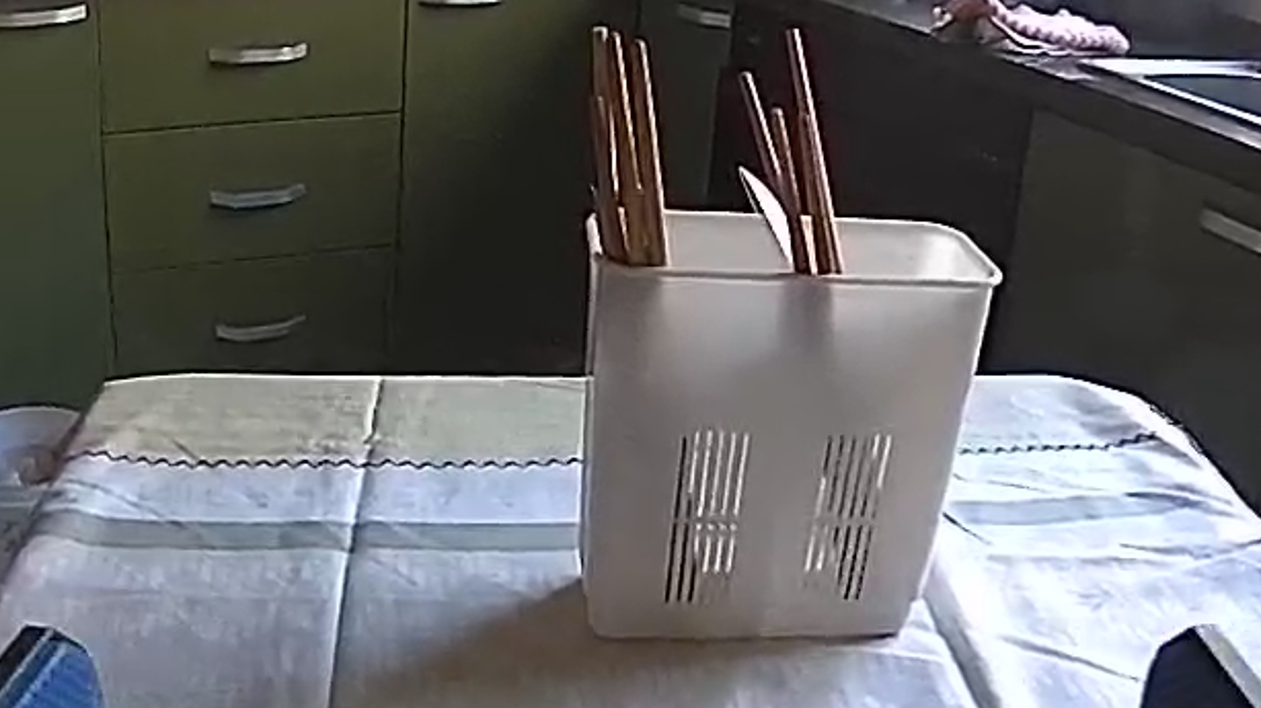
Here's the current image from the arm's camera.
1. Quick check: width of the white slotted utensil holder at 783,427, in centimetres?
roughly 13.5 centimetres
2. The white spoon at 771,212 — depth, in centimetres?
roughly 46.6 centimetres
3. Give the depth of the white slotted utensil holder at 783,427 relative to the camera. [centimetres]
roughly 44.2 centimetres
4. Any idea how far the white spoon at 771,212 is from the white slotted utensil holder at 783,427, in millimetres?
roughly 81 millimetres
